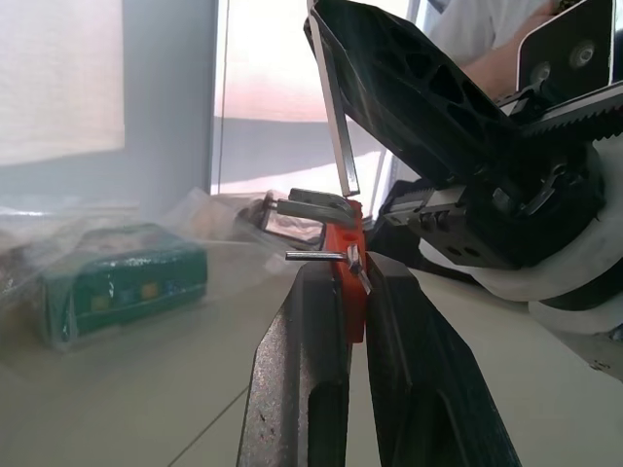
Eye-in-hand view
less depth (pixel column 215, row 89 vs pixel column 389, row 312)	pixel column 389, row 312
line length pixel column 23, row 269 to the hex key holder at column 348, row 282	401 mm
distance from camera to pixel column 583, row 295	128 mm
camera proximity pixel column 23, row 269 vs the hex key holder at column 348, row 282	the hex key holder at column 348, row 282
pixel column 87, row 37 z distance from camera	711 mm
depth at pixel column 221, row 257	520 mm
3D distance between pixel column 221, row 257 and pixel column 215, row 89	679 mm
